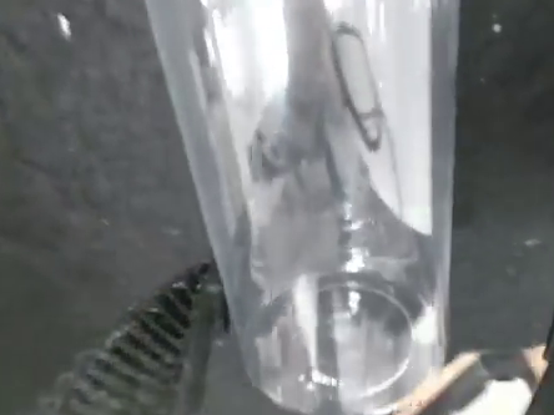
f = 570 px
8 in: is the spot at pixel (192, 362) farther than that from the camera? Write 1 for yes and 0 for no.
0
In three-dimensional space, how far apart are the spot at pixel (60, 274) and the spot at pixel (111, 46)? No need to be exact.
2 in.
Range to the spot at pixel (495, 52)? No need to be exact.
4 in.
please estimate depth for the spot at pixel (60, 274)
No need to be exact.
5 in.
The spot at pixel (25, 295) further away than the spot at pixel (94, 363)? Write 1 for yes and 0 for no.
1
